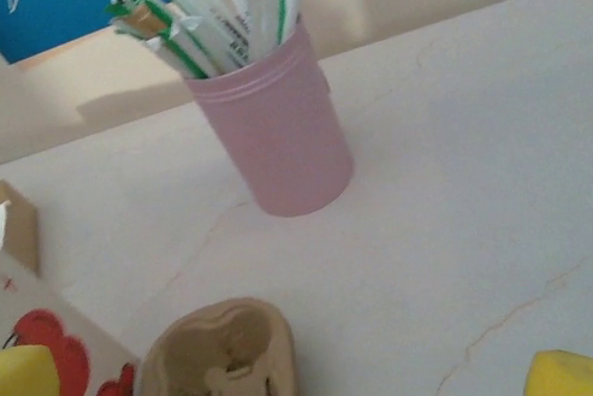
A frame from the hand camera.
Does the pink cup appear on the left or right relative to the tool tip?
Answer:
Left, no doubt.
From the fingertips, how far forward (along the gripper axis) is the pink cup?
Answer:
28.5cm or so.
